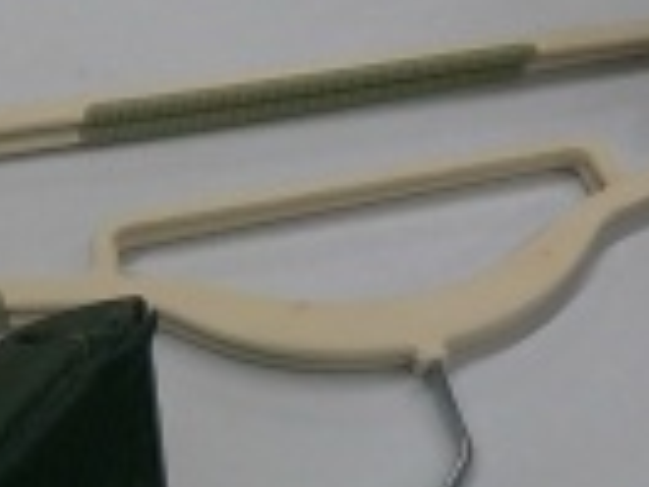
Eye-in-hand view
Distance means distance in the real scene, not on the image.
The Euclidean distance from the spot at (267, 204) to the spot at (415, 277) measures 0.051 metres.
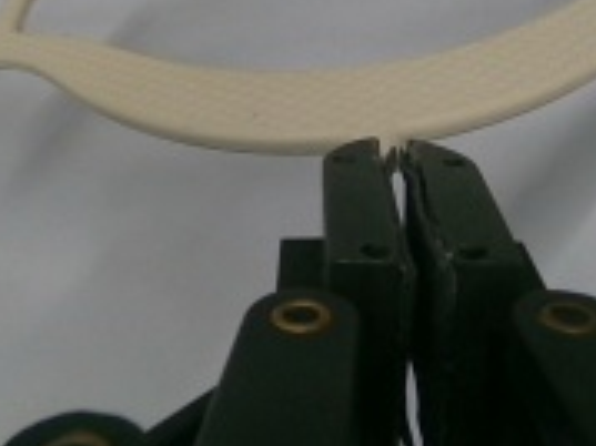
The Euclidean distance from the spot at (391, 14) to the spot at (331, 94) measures 0.083 metres.
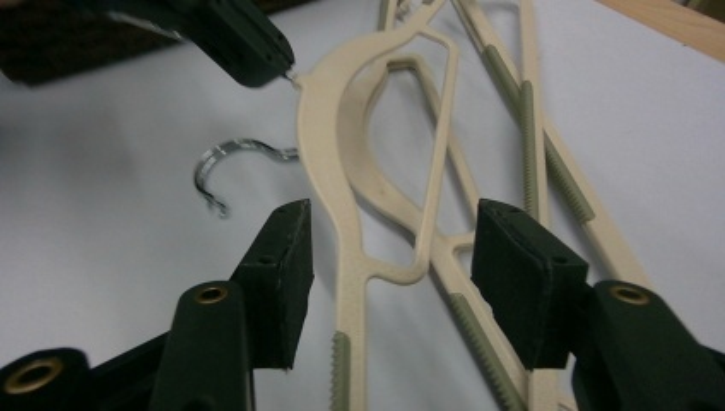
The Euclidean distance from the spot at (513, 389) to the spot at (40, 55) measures 0.359 metres.
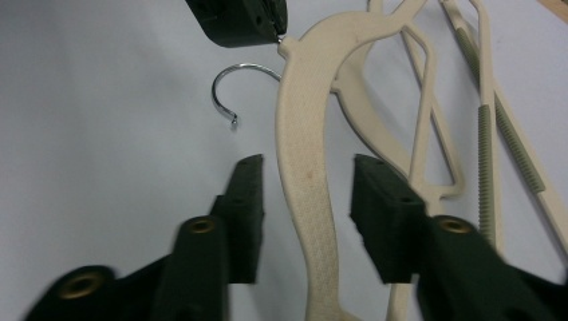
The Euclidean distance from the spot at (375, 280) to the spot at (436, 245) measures 0.089 metres.
